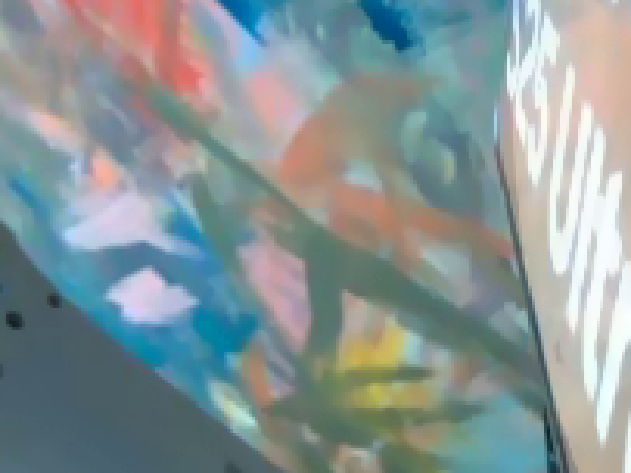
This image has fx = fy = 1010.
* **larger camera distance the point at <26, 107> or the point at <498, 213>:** The point at <26, 107>.
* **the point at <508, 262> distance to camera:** 1.092 m.
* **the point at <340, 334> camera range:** 1.317 m.
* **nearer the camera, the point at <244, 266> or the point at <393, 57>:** The point at <393, 57>.
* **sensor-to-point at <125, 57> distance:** 1.153 m.
